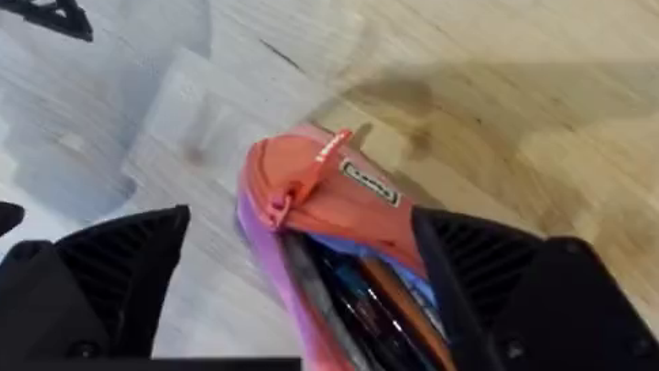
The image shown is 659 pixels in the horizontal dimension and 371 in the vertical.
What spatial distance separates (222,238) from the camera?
324 millimetres

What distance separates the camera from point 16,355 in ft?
0.338

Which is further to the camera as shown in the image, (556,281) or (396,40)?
(396,40)

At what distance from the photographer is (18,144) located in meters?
0.328

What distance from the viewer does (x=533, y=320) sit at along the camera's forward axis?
0.400 ft

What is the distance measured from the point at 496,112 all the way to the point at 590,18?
0.069m

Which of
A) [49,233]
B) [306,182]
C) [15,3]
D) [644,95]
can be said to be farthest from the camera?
[49,233]

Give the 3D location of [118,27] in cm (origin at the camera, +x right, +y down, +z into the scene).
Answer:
(-13.5, -10.1, 30.8)

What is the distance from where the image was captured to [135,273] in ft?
0.456

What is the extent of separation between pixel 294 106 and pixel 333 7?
63mm

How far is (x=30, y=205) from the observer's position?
13.18 inches

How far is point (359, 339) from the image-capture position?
266 mm

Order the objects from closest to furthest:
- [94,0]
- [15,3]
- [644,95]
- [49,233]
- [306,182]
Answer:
[15,3], [306,182], [644,95], [94,0], [49,233]

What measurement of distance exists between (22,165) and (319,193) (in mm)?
231

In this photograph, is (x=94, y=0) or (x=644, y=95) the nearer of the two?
(x=644, y=95)

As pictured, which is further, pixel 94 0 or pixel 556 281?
pixel 94 0

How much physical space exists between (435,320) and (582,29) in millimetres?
180

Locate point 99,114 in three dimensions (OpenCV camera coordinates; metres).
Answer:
(-0.152, -0.047, 0.319)

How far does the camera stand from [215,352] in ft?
1.110

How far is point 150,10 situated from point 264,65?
3.22 inches

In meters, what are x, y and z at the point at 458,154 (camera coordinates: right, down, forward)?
(0.076, -0.019, 0.301)

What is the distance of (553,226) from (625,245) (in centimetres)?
4.1

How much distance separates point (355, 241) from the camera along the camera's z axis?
8.62 inches
